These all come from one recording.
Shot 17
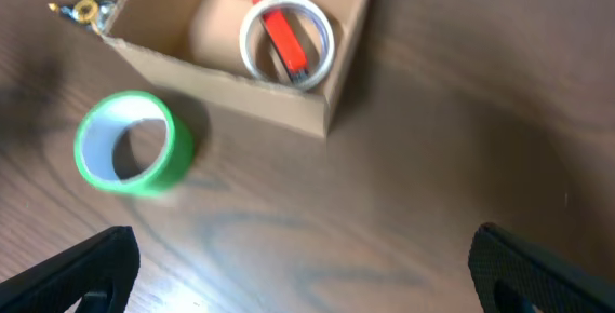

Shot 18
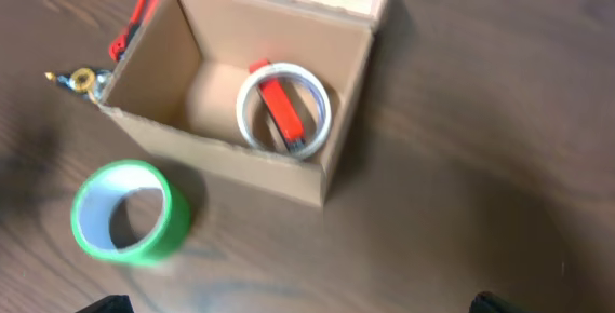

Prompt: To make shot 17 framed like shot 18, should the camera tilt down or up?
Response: up

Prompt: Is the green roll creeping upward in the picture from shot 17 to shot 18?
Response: no

